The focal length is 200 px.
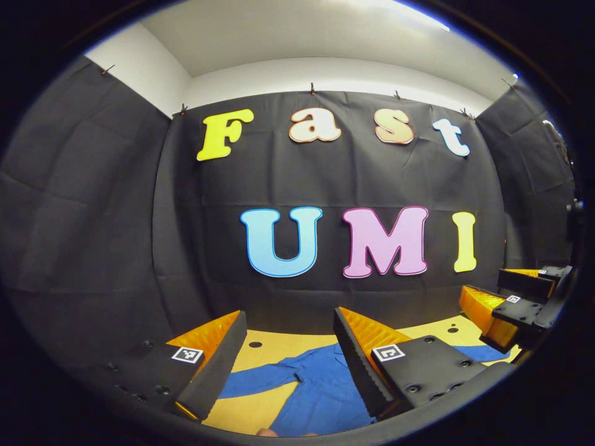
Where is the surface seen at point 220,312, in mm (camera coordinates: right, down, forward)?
(-369, 492, 816)

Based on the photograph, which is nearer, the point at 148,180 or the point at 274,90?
the point at 148,180

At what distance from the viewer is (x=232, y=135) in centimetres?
90.9

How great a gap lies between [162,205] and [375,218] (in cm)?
98.5

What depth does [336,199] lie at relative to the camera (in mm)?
812

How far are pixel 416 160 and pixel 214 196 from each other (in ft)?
3.21

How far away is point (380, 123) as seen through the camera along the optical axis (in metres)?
0.84

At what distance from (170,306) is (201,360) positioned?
94.8 cm

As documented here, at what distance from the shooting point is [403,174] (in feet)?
2.57

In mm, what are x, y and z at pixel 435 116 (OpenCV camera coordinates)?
(816, -705, 780)

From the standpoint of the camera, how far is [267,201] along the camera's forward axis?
0.84m

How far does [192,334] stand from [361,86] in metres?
1.49

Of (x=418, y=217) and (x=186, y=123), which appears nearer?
(x=418, y=217)

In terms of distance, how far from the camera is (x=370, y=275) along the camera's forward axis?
76.3 centimetres

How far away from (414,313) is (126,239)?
1.33m

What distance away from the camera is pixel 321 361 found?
507mm

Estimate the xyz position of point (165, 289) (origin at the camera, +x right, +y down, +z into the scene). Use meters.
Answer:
(-0.613, 0.353, 0.729)

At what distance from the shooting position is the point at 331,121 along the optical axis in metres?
0.86

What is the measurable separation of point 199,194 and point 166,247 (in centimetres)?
33.6

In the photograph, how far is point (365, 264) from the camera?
758 millimetres
